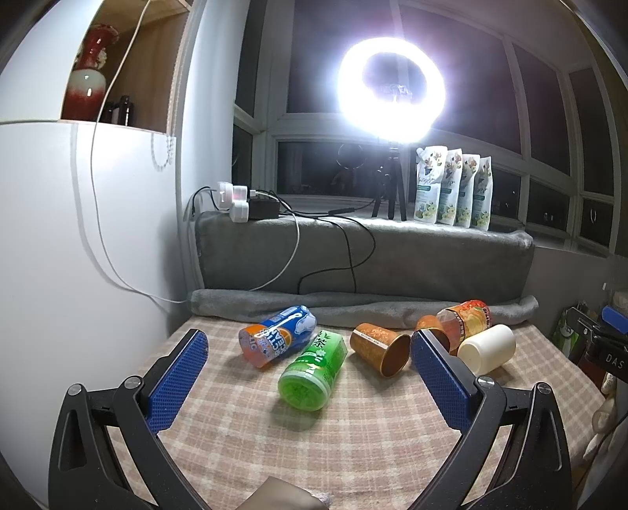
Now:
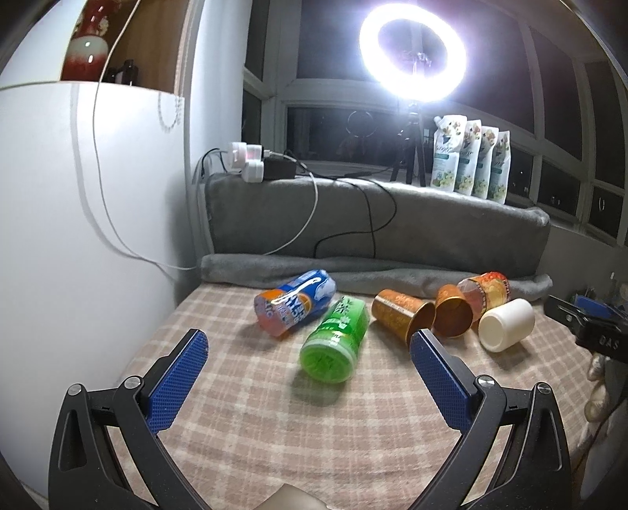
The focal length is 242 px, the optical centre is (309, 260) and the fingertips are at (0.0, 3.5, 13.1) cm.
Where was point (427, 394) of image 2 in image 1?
[401, 420]
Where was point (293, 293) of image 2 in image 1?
[274, 328]
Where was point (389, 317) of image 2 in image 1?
[366, 350]
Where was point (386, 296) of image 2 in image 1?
[363, 330]
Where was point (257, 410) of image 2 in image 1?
[238, 433]
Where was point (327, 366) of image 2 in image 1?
[302, 395]
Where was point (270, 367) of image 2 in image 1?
[252, 395]
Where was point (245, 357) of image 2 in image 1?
[230, 385]
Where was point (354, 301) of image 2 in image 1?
[331, 335]
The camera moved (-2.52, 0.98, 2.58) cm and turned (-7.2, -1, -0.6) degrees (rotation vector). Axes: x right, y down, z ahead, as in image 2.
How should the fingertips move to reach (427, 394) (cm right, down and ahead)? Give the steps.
In image 1: (401, 420)
Lens distortion: too large to triangulate
Depth by eye ≈ 24.3 cm
Right of the camera ≈ 14.7 cm
Down from the camera ≈ 16.7 cm
From the fingertips = (right, down, depth) − fingertips = (14.7, 16.7, 24.3) − (0.0, 3.5, 13.1) = (14.7, 13.2, 11.2) cm
Between the fingers? no
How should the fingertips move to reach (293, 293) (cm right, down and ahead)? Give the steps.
In image 1: (274, 328)
Lens distortion: too large to triangulate
Depth by eye ≈ 34.4 cm
Right of the camera = (x − centre x) × depth / focal length = (293 − 309) × 34.4 / 242 = -2.3 cm
Down from the camera = (y − centre y) × depth / focal length = (293 − 260) × 34.4 / 242 = 4.7 cm
From the fingertips = (right, down, depth) − fingertips = (-2.3, 4.7, 34.4) − (0.0, 3.5, 13.1) = (-2.3, 1.2, 21.3) cm
Between the fingers? no
